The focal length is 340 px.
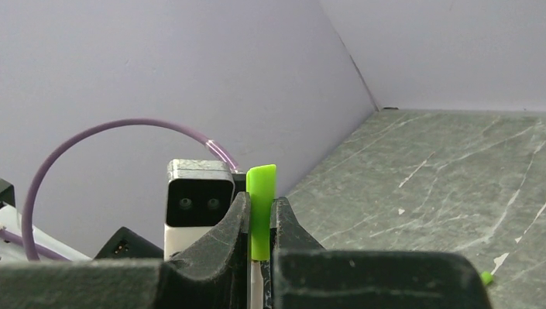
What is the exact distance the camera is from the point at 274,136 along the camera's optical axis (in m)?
0.832

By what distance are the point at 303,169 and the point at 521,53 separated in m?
0.514

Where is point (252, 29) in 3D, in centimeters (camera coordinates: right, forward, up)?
(-4.7, 77.5, 28.4)

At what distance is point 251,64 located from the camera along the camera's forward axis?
78.4 centimetres

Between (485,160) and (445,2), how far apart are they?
28.4 cm

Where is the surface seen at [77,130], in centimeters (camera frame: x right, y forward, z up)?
(-37.8, 65.5, 4.6)

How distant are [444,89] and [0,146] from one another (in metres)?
0.875

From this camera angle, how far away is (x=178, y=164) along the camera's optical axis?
0.724 feet

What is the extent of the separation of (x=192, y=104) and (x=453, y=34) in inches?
21.13

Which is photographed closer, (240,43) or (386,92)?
(240,43)

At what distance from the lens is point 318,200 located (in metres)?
0.740

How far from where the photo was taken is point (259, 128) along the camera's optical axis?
81.3 centimetres

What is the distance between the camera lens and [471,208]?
19.27 inches

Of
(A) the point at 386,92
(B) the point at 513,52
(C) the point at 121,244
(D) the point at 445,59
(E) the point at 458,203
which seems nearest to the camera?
(C) the point at 121,244

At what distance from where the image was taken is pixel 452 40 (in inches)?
24.61

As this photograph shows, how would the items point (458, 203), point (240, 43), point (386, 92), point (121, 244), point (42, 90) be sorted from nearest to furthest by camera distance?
1. point (121, 244)
2. point (458, 203)
3. point (42, 90)
4. point (240, 43)
5. point (386, 92)

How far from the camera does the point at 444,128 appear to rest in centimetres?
68.6

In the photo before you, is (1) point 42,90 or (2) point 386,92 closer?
(1) point 42,90

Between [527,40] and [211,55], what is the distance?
22.90 inches

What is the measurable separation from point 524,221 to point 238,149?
1.843 feet

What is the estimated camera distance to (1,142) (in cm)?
60.6

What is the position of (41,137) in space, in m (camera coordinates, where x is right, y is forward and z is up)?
(-0.431, 0.630, 0.031)

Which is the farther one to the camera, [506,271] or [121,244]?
[506,271]
